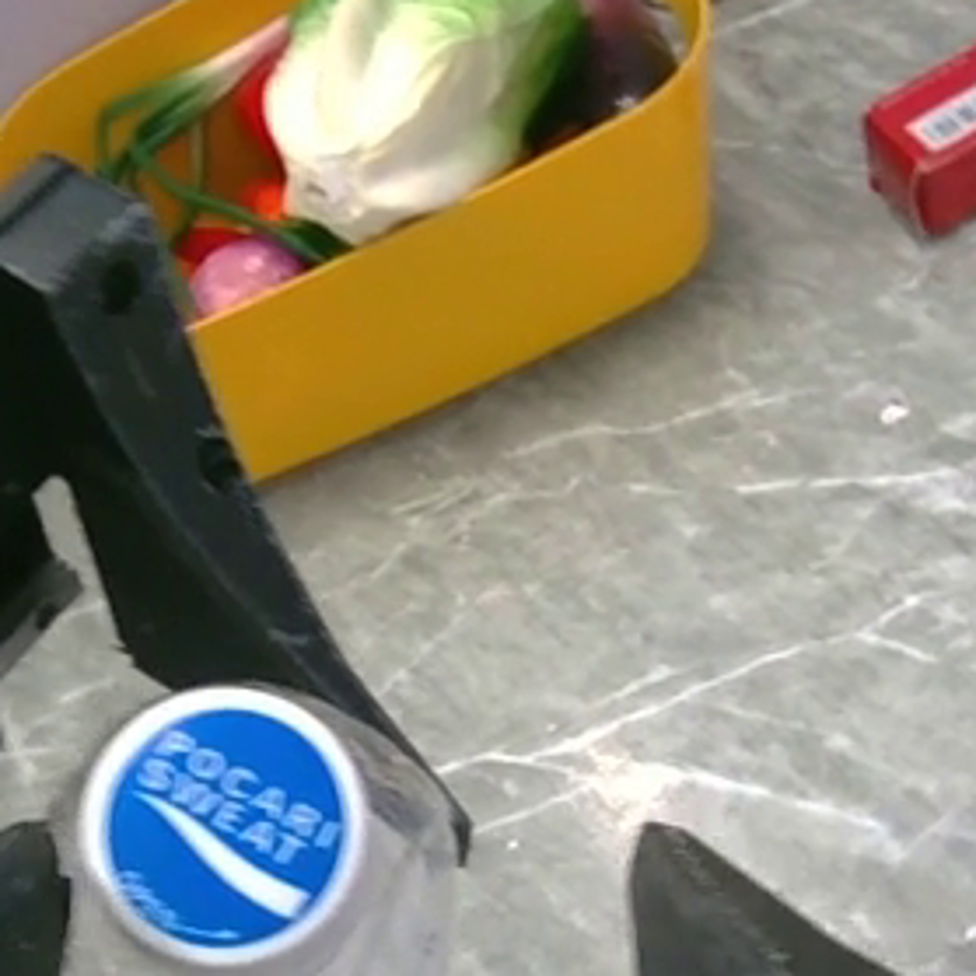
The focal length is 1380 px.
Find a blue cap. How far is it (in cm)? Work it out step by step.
Position in the image: (218, 816)
Endpoints: (112, 899), (342, 746)
Size in the image = √((342 − 112)² + (899 − 746)²) = 276 px
Actual size ≈ 2.8 cm
Distance = focal length × actual size ÷ size in the image = 1380 × 2.8 ÷ 276 = 14.0 cm
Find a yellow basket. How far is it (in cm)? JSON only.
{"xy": [585, 232], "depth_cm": 55.2}
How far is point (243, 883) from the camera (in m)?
0.14
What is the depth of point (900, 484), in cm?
54.0
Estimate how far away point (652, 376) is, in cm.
60.3
